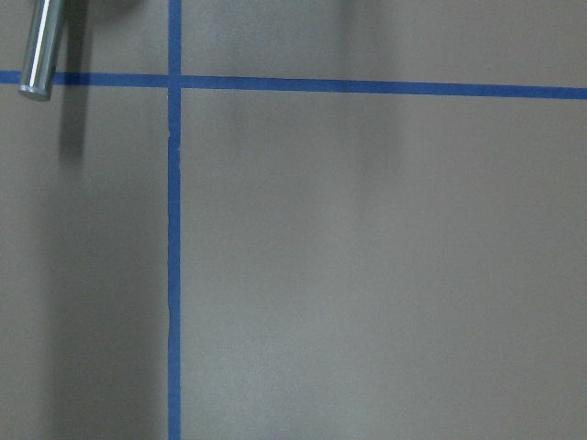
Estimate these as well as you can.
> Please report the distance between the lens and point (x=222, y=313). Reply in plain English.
Its depth is about 34.5 centimetres.
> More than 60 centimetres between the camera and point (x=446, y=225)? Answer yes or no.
No.
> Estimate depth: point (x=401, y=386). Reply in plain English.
36.0 centimetres, roughly.
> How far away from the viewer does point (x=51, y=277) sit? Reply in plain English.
I'd say 33.2 centimetres.
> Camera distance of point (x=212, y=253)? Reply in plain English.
That's 34.3 centimetres.
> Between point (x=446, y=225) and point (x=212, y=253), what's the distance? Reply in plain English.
Best guess: 19.7 centimetres.
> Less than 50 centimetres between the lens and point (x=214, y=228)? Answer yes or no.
Yes.
